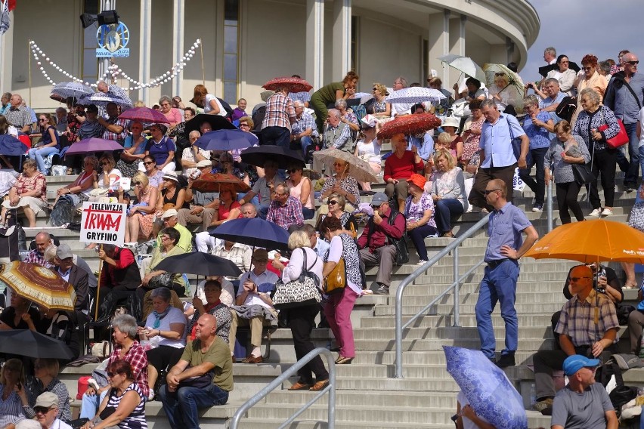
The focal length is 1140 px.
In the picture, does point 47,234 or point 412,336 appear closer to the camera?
point 412,336

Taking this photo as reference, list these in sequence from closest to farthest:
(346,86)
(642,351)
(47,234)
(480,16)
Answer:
(642,351) → (47,234) → (346,86) → (480,16)

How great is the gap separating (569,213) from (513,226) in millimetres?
3356

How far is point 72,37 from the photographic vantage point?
97.2ft

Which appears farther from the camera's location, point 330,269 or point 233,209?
point 233,209

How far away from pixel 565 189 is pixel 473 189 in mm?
1393

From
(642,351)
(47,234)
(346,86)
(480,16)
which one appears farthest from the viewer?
(480,16)

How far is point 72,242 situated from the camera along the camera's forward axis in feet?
59.1

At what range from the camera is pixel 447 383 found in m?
11.7

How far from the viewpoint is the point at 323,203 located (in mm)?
15883

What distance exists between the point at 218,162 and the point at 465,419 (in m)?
10.3

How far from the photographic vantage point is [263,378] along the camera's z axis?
496 inches

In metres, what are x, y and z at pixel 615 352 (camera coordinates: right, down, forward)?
(2.87, 1.35, 11.12)

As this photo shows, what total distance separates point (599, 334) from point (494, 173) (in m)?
4.61

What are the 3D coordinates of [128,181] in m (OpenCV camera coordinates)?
(-3.00, -0.51, 17.70)

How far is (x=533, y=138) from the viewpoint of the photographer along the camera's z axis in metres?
16.6

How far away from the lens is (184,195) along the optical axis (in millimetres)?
17641

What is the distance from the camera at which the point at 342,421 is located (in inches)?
451

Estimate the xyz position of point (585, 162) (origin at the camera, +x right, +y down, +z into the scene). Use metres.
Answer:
(3.34, -0.67, 14.44)

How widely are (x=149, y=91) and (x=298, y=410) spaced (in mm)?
17975

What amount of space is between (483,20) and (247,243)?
2038cm

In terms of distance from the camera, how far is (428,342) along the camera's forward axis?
12633 millimetres

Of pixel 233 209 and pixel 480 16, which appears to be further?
pixel 480 16
